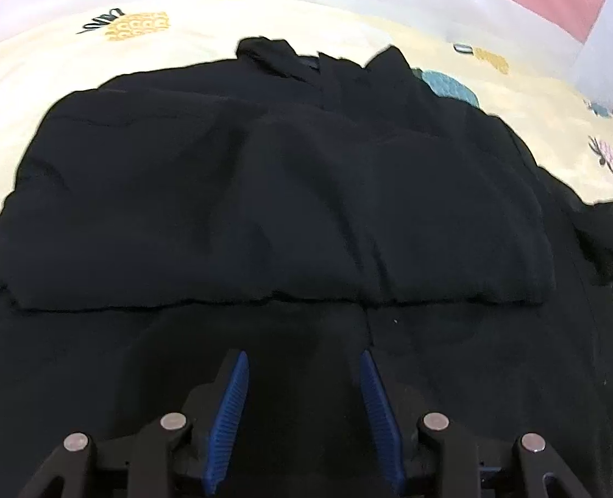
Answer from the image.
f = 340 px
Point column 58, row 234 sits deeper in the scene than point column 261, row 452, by 3 cm.
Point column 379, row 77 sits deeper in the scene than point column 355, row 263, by 15 cm.
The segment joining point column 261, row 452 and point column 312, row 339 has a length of 6 cm.
